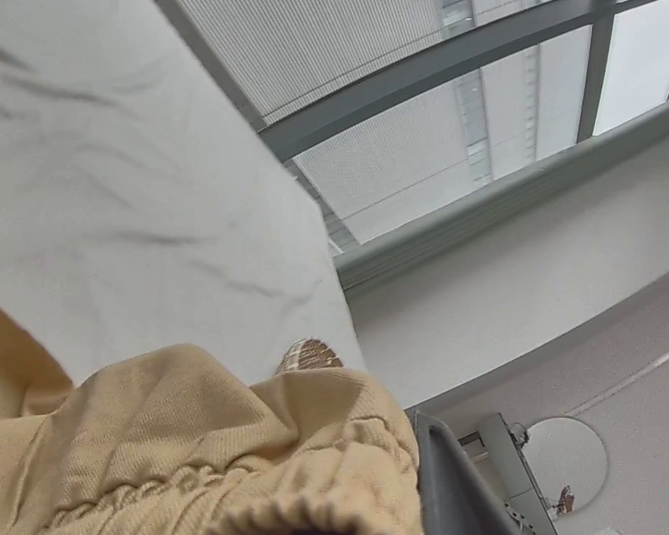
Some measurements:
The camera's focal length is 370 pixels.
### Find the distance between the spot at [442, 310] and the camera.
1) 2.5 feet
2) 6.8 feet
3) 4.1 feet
2

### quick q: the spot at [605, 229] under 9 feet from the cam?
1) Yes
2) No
1

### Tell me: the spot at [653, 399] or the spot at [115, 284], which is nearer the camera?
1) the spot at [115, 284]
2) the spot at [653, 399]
1

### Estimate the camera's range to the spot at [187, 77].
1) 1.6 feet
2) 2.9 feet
2

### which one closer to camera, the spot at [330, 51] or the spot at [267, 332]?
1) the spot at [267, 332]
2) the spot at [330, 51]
1

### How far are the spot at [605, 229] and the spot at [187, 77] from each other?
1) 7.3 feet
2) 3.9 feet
1

